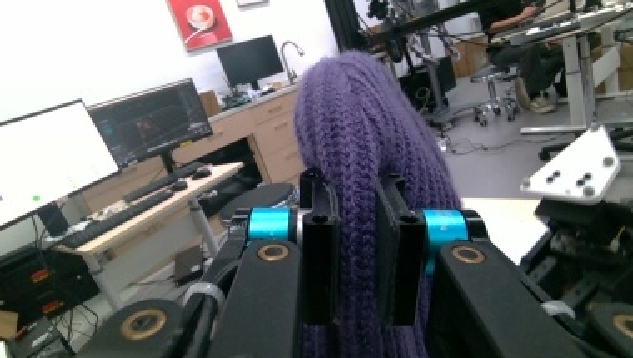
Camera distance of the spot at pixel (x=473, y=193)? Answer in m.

~2.089 meters.

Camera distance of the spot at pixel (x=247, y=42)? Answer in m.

~3.243 meters.

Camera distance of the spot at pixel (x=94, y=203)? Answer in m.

~2.222 meters.

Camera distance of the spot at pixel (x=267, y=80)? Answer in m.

~3.435 meters.

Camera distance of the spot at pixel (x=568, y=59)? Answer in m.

~2.243 meters.

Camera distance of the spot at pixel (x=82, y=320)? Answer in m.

~2.144 meters.

